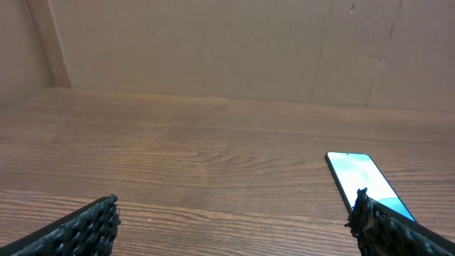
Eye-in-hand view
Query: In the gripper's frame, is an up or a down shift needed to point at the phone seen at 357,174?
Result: Down
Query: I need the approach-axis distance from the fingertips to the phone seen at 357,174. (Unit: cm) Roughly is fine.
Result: 22 centimeters
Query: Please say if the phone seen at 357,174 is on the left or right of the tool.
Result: Right
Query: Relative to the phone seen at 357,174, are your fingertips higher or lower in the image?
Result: Lower
